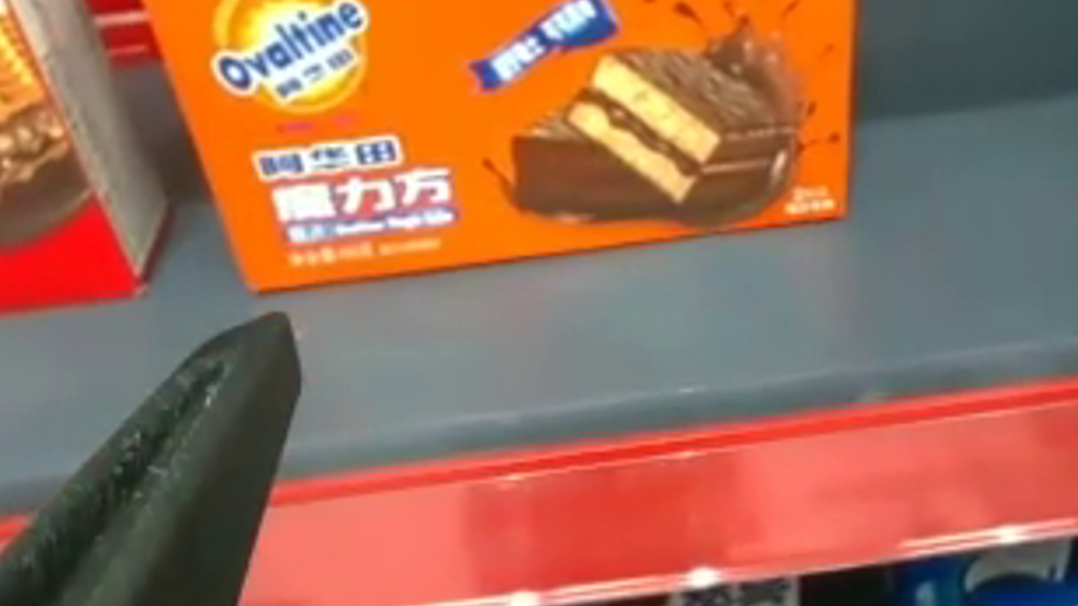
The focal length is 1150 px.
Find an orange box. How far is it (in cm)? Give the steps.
Pixel: (505, 54)
Endpoints: (181, 95), (852, 20)
Span in the image = sqrt((852 - 181)**2 + (95 - 20)**2) = 675 px
Real span ~ 17.0 cm
Depth = focal length * real span / span in the image = 1150 * 17.0 / 675 = 29.0 cm
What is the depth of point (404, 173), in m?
0.305
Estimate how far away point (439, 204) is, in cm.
31.3
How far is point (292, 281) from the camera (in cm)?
32.3
